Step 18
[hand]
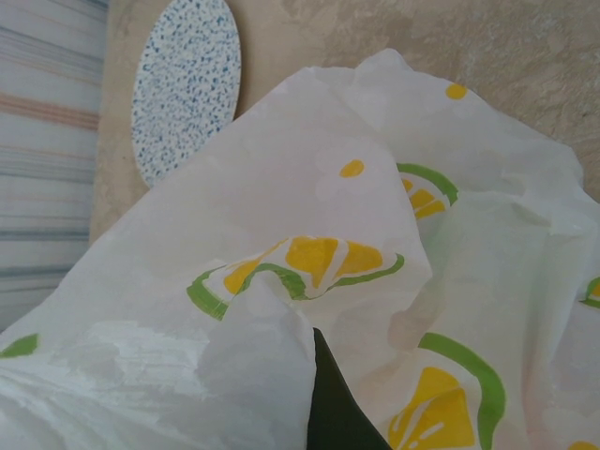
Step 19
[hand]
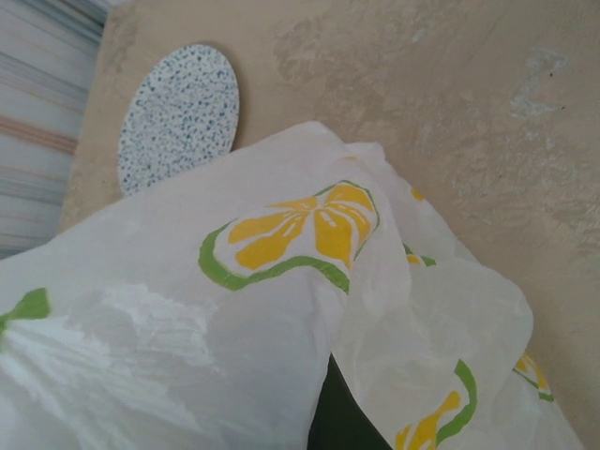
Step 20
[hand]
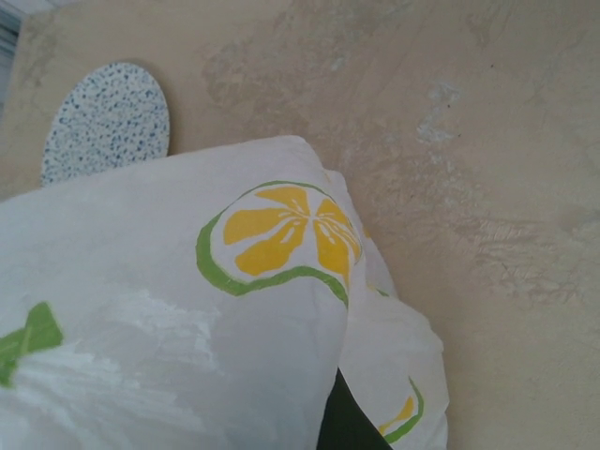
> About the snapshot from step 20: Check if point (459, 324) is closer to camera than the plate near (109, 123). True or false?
True
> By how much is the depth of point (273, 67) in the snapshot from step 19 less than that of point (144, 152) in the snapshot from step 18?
82 mm
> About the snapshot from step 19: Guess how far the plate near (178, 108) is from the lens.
527 mm
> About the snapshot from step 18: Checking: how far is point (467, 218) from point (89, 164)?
732 mm
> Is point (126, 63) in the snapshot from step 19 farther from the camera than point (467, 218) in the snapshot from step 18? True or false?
True
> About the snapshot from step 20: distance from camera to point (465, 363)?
293 mm
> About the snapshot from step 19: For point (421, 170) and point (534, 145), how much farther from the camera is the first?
45 mm
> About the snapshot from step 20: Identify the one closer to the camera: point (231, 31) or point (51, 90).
Point (231, 31)
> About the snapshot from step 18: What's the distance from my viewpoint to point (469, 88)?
238 mm
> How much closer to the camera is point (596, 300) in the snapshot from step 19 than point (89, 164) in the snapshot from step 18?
477 mm
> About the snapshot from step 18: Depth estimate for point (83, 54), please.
687 mm
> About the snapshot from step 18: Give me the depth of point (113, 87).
627 mm
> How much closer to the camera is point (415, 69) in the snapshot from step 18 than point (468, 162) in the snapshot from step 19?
45 mm
